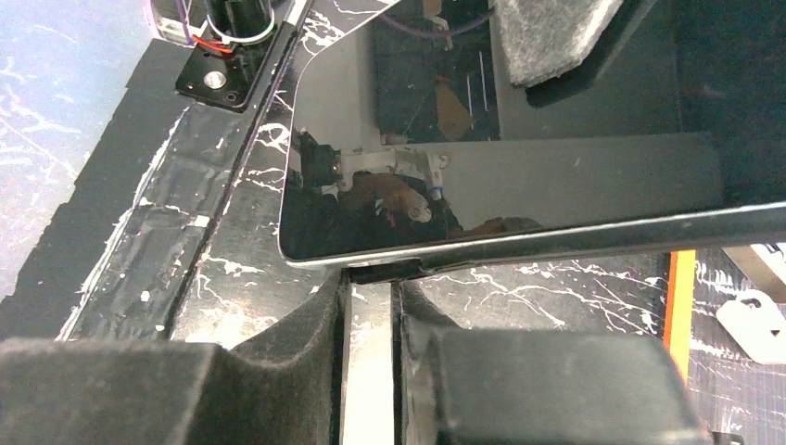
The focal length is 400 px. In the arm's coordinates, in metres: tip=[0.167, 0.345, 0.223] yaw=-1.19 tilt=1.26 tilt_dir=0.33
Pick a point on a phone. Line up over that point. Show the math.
Phone: pixel (519, 185)
Spot straight below the gripper: (372, 274)
Gap right in the image: about 0.014 m
Gap up in the image: about -0.007 m, ignoring height (the point only appears above the landing spot because of the viewpoint)
Image right, in the arm's axes = (cos(yaw), sin(yaw)) = (cos(-1.19), sin(-1.19)) = (0.372, -0.928)
Image up, in the arm's axes = (-sin(yaw), cos(yaw)) = (0.928, 0.372)
Move = gap right * image right + gap up * image up = 0.014 * (0.372, -0.928) + (-0.007) * (0.928, 0.372) = (-0.001, -0.016) m
New position = tip + move = (0.167, 0.345) + (-0.001, -0.016) = (0.166, 0.329) m
Length of the move = sqrt((-0.001)^2 + (-0.016)^2) = 0.016 m
Lined up before moving (within 0.02 m)? 0.016 < 0.02, so yes
